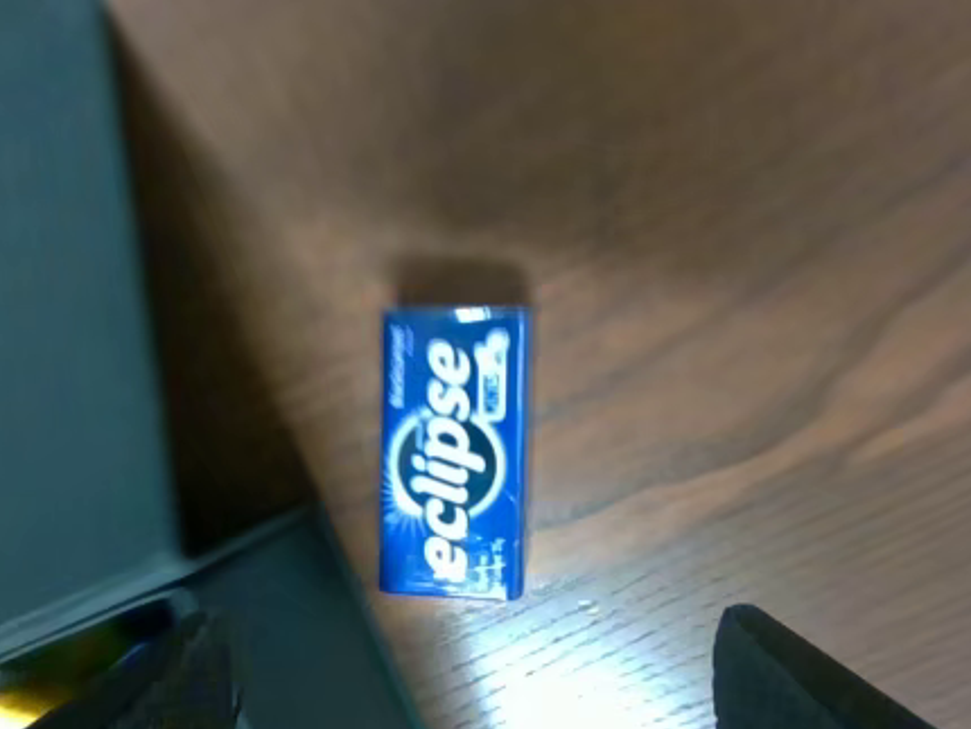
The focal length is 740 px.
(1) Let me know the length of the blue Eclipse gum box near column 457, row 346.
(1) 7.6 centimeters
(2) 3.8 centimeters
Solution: 1
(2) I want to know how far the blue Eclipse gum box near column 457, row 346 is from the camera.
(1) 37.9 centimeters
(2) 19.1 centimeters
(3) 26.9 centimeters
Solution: 2
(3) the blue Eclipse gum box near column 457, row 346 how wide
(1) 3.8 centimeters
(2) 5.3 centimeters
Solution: 1
